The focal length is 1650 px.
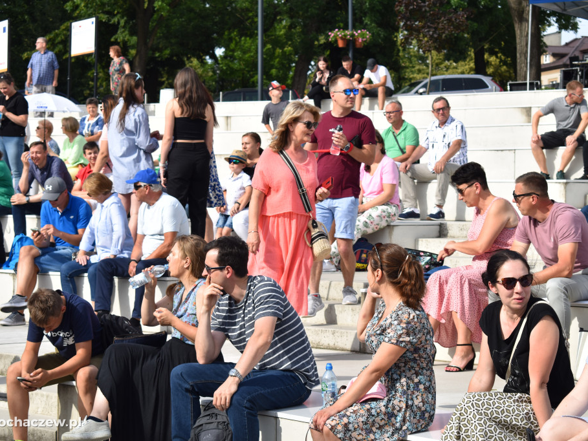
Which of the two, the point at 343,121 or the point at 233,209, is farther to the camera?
the point at 233,209

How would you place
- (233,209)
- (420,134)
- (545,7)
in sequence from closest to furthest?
(233,209) → (420,134) → (545,7)

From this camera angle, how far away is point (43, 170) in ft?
64.3

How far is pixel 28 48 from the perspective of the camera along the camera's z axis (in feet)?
216

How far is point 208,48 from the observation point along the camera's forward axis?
204ft

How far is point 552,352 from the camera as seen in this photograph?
7.77 m

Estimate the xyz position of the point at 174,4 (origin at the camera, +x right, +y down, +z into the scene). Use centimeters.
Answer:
(-434, -788, 6007)

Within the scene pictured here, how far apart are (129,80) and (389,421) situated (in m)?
8.68

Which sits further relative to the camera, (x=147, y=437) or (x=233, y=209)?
(x=233, y=209)

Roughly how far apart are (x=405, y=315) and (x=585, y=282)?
3829 millimetres

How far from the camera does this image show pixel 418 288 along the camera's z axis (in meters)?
8.36

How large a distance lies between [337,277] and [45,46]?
17.9 m

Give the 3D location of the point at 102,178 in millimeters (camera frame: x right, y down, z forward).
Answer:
(-1886, -411, 16237)

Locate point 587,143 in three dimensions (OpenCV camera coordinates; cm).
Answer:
(352, -92, 1982)

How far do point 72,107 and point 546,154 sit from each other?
12945mm

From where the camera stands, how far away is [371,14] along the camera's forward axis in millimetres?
53081

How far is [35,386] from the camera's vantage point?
35.6ft

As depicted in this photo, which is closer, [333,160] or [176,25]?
[333,160]

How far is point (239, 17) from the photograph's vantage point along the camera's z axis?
201 feet

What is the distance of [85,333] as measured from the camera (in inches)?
427

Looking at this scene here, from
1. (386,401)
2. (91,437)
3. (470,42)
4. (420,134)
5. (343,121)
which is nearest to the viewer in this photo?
(386,401)

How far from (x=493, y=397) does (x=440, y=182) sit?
11033 mm

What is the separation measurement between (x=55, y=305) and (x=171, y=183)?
4.71 m
